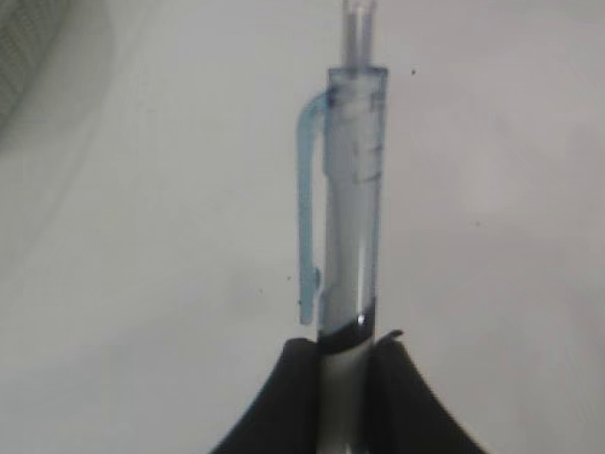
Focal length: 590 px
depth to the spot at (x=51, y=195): 10.1in
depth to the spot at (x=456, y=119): 11.5in
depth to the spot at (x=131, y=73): 10.5in
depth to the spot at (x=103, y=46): 10.5in
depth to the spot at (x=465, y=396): 11.0in
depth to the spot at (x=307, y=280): 10.7in
